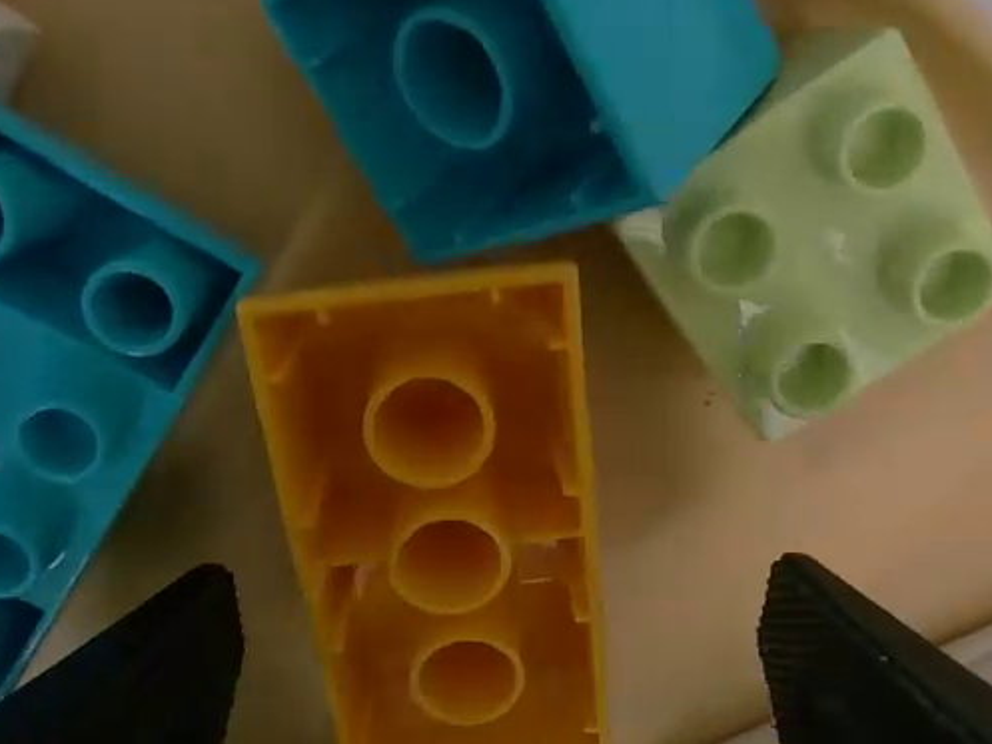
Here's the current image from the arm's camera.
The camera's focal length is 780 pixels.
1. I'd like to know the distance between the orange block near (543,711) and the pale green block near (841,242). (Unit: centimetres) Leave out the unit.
6.5
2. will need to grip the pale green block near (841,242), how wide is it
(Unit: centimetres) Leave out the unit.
3.1
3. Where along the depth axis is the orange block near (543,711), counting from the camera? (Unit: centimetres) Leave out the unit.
9.4
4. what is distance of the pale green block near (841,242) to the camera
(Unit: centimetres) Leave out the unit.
7.5
